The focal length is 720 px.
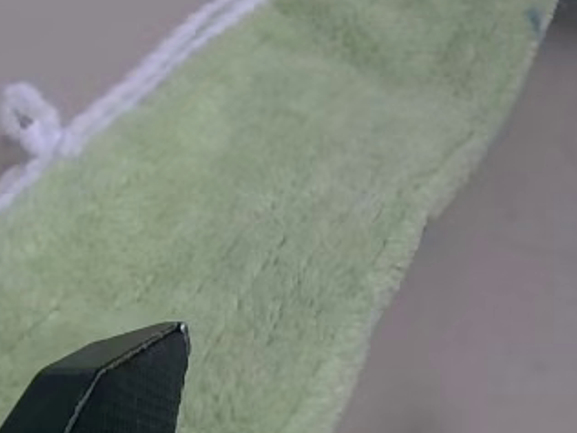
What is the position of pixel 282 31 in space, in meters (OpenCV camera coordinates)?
(-0.002, -0.067, 0.271)

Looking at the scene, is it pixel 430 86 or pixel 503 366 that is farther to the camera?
pixel 430 86

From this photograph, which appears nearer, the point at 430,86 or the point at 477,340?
the point at 477,340

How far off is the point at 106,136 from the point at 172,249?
5.8 centimetres

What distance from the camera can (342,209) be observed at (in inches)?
7.87

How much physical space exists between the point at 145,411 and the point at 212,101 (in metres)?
0.164

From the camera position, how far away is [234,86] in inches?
9.76

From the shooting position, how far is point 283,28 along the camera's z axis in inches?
10.73

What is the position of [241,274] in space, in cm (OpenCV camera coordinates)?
(-1.1, 1.5, 17.9)

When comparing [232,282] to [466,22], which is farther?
[466,22]

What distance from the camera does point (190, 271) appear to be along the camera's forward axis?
181 millimetres

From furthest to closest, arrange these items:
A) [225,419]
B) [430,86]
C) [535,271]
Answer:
[430,86]
[535,271]
[225,419]

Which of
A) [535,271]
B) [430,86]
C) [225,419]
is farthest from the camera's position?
[430,86]

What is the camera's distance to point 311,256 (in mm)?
185

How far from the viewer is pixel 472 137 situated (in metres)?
0.231

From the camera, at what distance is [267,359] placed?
160mm

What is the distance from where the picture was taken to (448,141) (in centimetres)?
22.9

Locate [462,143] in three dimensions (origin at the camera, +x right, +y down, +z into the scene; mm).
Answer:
(56, -23, 228)

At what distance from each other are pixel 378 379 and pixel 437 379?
1.4 cm

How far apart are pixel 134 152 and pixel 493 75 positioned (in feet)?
0.417

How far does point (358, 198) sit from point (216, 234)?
0.137ft

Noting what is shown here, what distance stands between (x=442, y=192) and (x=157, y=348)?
133 millimetres

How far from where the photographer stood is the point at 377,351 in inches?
6.57
